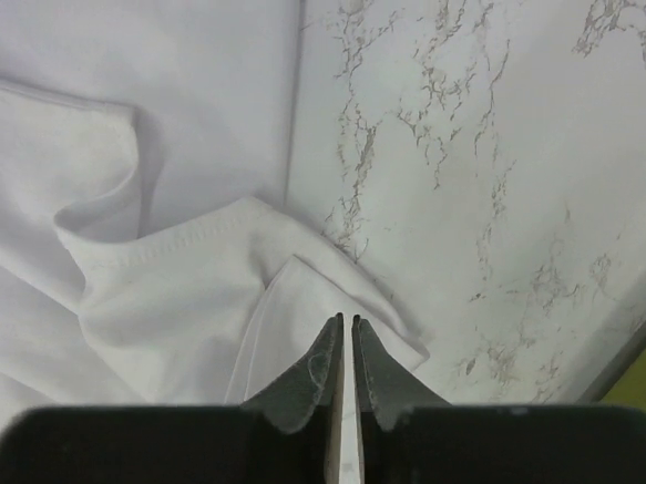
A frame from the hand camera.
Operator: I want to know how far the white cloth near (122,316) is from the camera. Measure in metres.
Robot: about 0.224 meters
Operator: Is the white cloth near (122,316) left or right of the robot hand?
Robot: left
